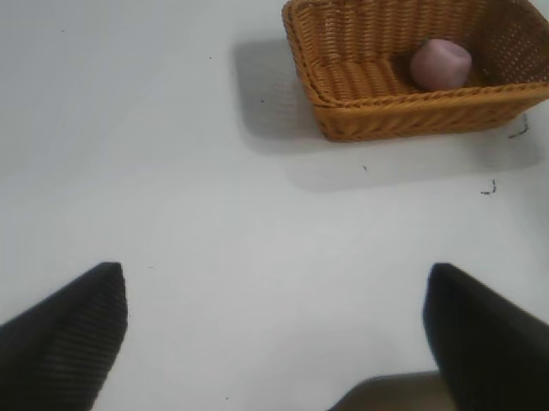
camera-to-point (220, 23) distance: 54.9cm
camera-to-point (262, 290) distance: 34.8cm
camera-to-point (526, 75) distance: 44.4cm
camera-to-point (411, 205) distance: 39.8cm
camera-to-point (369, 66) distance: 50.1cm
camera-to-point (434, 151) distance: 43.5cm
point (125, 85) camera depth: 48.1cm
point (369, 66) ↔ point (411, 205) distance: 18.7cm
